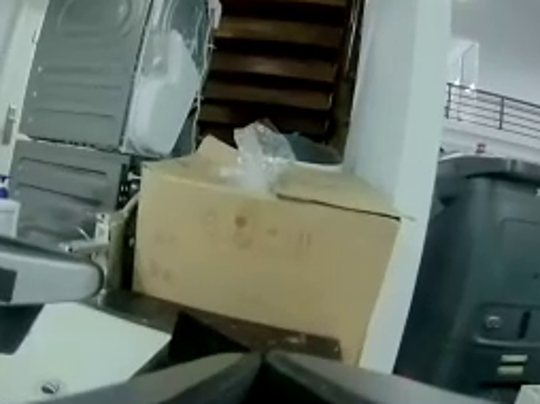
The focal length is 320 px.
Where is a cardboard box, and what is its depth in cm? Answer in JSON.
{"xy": [300, 256], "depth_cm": 58.1}
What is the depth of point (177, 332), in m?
0.45
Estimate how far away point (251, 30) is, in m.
1.98
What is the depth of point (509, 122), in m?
4.49
